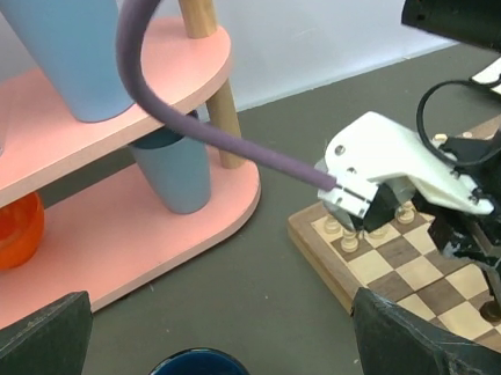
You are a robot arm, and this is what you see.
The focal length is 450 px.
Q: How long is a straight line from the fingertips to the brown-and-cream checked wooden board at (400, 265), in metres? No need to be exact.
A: 0.31 m
